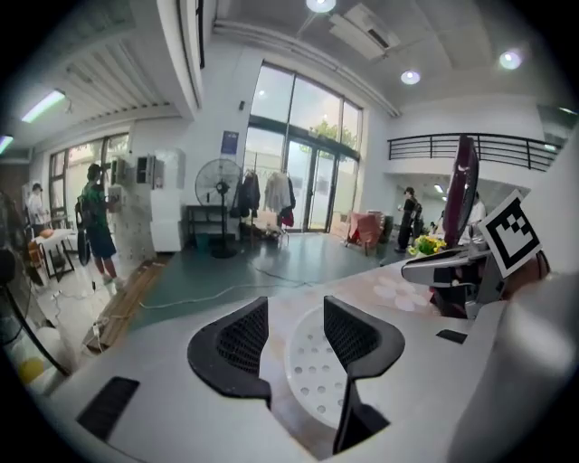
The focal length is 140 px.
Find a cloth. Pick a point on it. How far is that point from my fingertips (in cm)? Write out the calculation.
Where the fingertips would meet: pixel (303, 293), depth ≈ 11.0 cm
Cloth: pixel (278, 198), depth ≈ 266.6 cm
Forward = object depth - fingertip depth = 266.6 - 11.0 = 255.6 cm
Right of the fingertips ≈ -33.1 cm
Down from the fingertips ≈ -68.8 cm
Straight-line distance = sqrt(forward^2 + right^2 + down^2) = sqrt(255.6^2 + (-33.1)^2 + (-68.8)^2) = 266.8 cm
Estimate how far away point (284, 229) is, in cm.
332.8
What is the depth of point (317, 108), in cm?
294.1
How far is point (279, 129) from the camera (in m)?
2.726
